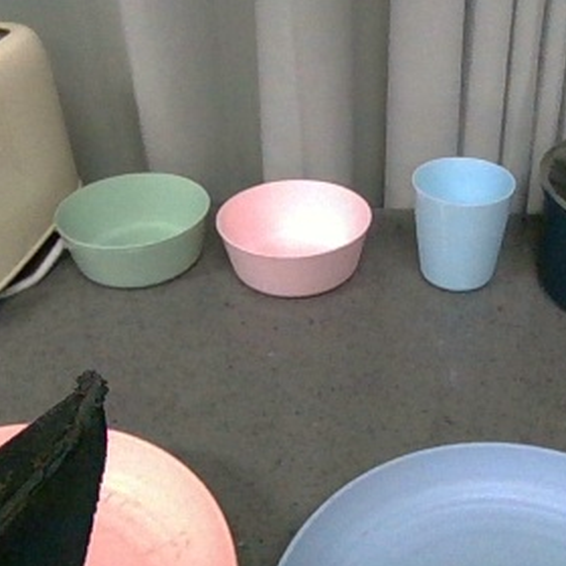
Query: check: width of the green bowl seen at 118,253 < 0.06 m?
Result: no
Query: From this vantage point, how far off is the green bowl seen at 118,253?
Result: Somewhere near 0.591 m.
